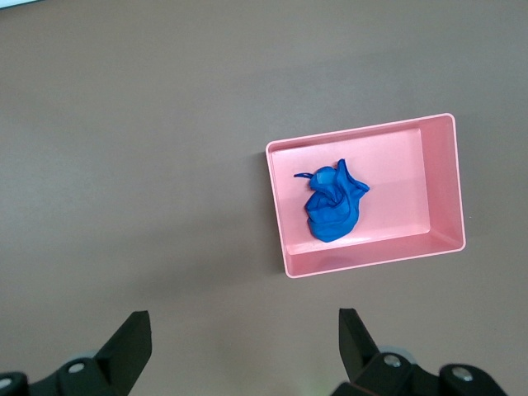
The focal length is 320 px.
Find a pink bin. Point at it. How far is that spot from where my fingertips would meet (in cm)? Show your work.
Where the fingertips would meet: pixel (244, 315), depth ≈ 16.4 cm
Pink bin: pixel (363, 262), depth ≈ 57.8 cm
Forward = object depth − fingertip depth = 57.8 − 16.4 = 41.4 cm
Right of the fingertips ≈ 18.7 cm
Down from the fingertips ≈ 5.5 cm
Straight-line distance = √(forward² + right² + down²) = √(41.4² + 18.7² + 5.5²) = 45.8 cm
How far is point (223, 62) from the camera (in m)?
0.608
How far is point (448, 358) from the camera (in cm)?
68.8
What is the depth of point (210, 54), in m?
0.605
